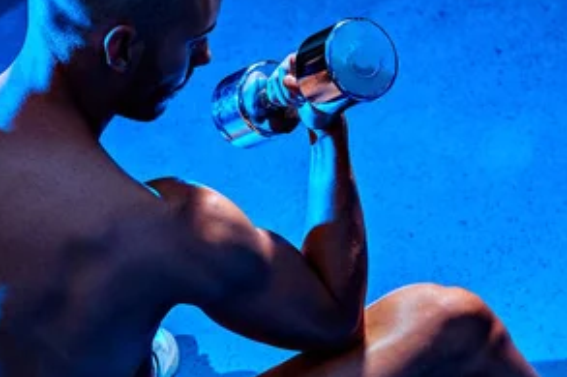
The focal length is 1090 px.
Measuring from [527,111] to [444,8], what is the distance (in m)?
0.45

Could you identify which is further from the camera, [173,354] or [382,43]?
[173,354]

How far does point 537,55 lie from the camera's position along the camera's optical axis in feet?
8.46

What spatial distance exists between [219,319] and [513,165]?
3.91 feet

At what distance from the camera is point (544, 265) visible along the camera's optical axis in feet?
7.03

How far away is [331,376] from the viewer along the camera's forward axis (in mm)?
1432

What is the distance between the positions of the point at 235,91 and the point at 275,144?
1160mm

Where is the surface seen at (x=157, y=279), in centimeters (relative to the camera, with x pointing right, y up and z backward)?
(-14, -10, -121)

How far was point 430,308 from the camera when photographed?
1.46m

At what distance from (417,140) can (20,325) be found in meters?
1.46

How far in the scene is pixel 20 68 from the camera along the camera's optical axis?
1257 millimetres

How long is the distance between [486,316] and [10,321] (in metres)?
0.65

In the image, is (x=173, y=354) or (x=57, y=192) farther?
(x=173, y=354)

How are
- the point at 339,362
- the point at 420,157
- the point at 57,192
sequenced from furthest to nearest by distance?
1. the point at 420,157
2. the point at 339,362
3. the point at 57,192

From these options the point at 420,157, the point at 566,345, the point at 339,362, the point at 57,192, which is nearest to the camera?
the point at 57,192

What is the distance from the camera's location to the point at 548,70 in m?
2.53

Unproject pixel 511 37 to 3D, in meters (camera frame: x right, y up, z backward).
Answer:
(0.54, 0.35, -2.64)

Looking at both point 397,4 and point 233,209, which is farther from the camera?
point 397,4

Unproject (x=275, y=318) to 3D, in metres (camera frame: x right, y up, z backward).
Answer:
(-0.01, -0.16, -1.31)

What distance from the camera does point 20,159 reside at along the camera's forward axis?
119 cm

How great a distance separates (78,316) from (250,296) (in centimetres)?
21

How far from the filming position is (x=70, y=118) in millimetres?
1239

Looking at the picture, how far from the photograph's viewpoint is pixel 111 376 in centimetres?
125
